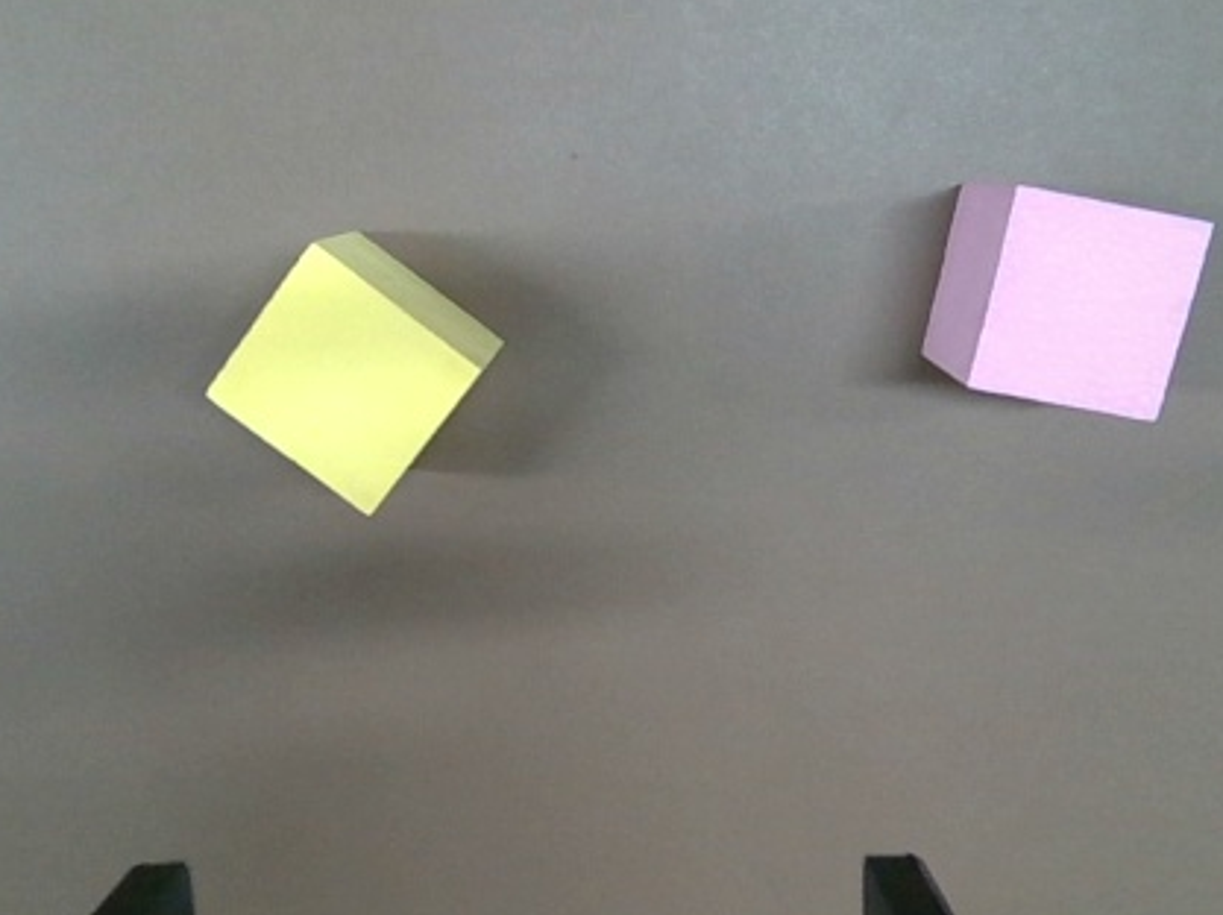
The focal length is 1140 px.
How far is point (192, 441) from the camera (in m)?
0.412
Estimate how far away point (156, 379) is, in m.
0.407
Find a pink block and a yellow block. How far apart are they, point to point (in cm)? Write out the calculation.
Pink block: at (1066, 291), depth ≈ 32.9 cm
Yellow block: at (350, 368), depth ≈ 34.3 cm
Gap across the image ≈ 21.2 cm
Depth gap = 34.3 - 32.9 = 1.4 cm
Distance = √(gap across the image² + depth gap²) = √(21.2² + 1.4²) = 21.2 cm
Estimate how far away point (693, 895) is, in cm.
45.2
